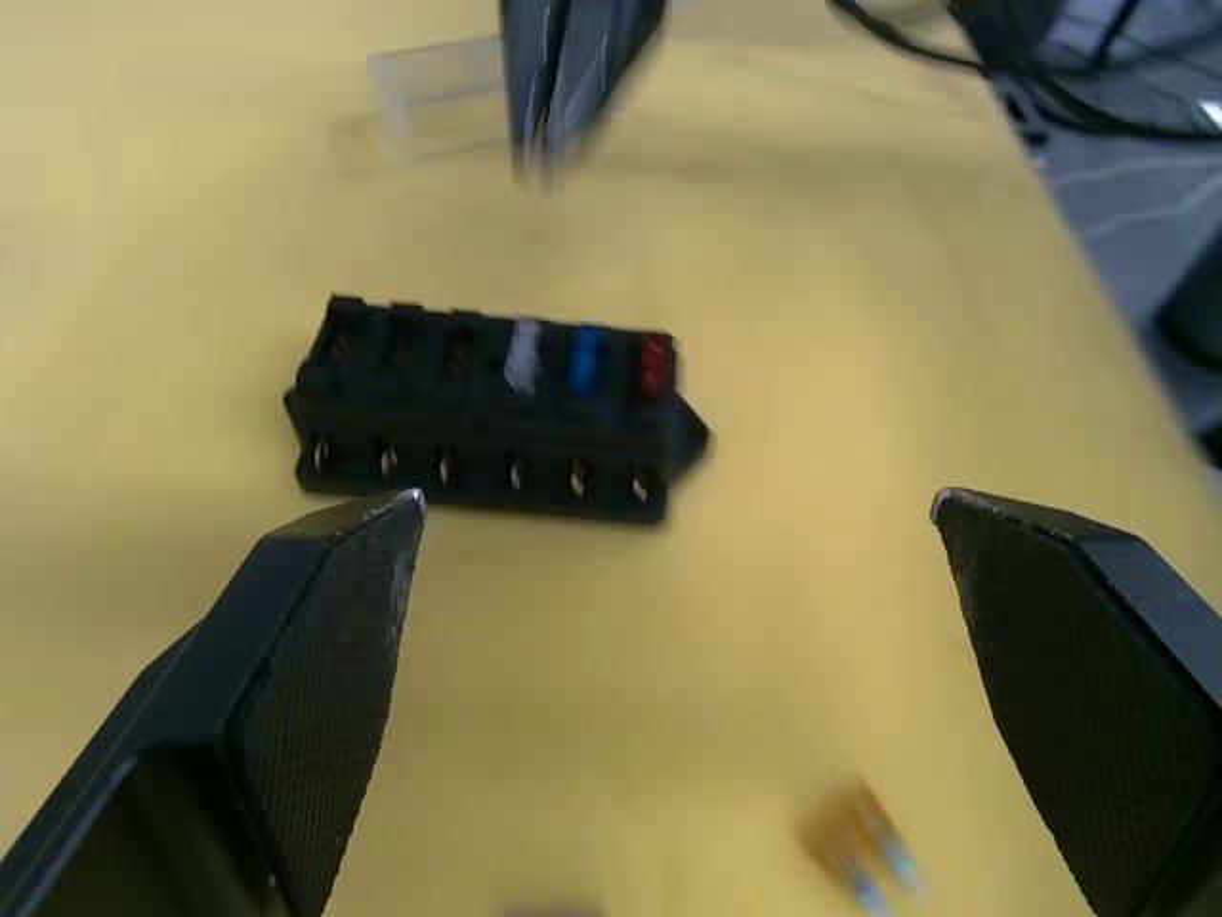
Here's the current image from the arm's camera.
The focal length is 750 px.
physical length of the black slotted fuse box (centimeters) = 10
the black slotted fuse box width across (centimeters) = 5
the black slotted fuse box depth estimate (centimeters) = 17
